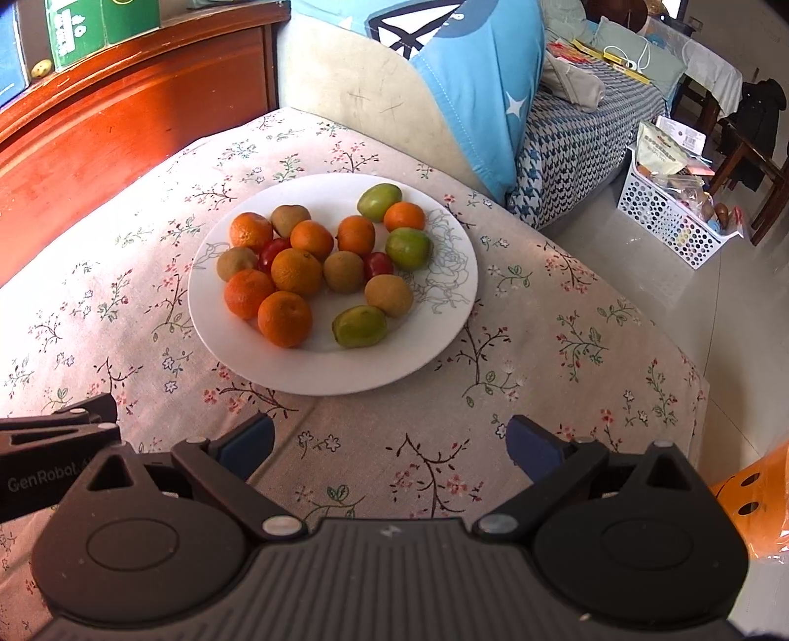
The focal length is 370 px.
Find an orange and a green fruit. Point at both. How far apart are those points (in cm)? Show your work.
Orange: pixel (283, 314), depth ≈ 20.0 cm
Green fruit: pixel (360, 326), depth ≈ 20.7 cm
Difference in the image plane ≈ 4.3 cm
Depth difference = 20.7 - 20.0 = 0.7 cm
Straight-line distance = √(difference in the image plane² + depth difference²) = √(4.3² + 0.7²) = 4.4 cm
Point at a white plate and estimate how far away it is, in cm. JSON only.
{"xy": [319, 368], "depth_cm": 20.5}
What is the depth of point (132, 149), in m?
0.298
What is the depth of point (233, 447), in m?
0.094
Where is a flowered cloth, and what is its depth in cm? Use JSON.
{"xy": [549, 345], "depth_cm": 23.5}
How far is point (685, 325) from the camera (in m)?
0.717
